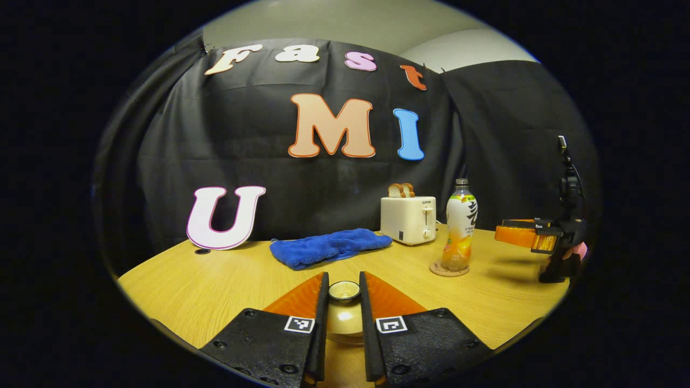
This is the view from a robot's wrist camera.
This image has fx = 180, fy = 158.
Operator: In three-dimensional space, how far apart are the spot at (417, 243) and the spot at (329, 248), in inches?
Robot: 10.3
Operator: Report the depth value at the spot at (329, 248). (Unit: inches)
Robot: 15.2
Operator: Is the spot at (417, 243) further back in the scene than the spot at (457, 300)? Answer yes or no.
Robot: yes
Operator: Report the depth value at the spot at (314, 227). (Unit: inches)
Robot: 25.6
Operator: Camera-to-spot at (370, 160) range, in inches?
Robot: 28.1
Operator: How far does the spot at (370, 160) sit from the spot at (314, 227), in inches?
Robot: 15.3
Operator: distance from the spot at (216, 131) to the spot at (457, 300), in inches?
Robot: 33.9
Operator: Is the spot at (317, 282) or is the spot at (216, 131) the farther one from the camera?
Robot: spot at (216, 131)
